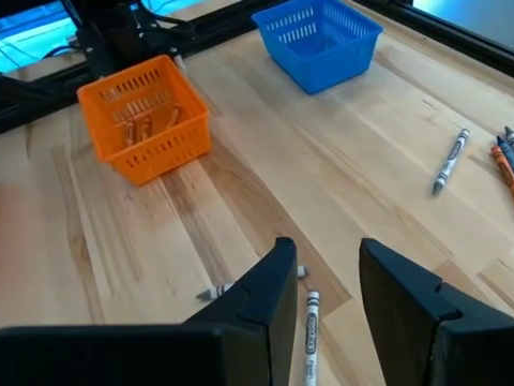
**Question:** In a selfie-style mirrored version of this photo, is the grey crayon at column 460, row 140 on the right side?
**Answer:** no

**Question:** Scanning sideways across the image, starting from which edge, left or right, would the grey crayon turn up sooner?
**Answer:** right

